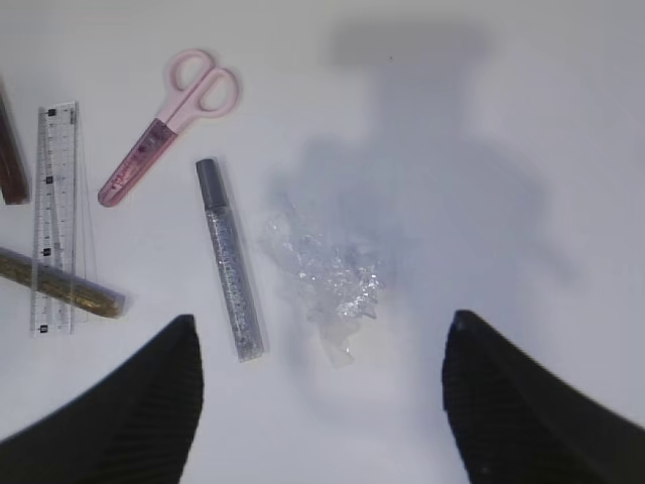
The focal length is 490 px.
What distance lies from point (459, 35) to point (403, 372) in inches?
8.27

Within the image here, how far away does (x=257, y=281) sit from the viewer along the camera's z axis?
317 millimetres

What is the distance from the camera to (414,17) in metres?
0.317

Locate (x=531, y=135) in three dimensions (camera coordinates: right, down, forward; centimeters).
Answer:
(12.4, -5.2, 29.8)

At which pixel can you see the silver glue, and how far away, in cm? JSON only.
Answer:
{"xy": [230, 260], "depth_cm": 31.1}

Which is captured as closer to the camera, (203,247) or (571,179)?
(571,179)

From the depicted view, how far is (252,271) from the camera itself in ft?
1.044

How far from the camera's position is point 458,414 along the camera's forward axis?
110 millimetres

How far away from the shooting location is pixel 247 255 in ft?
1.049

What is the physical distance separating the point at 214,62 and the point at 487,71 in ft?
0.584

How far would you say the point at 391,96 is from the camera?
31.4cm

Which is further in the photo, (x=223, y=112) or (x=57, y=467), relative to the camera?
(x=223, y=112)

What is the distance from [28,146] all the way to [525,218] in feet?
1.107

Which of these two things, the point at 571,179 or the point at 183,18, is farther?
the point at 183,18

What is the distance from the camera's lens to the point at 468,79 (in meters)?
0.307

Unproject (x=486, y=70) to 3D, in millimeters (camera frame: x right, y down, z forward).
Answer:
(99, -94, 306)

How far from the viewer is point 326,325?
1.004ft

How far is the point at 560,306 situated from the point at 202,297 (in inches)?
8.59
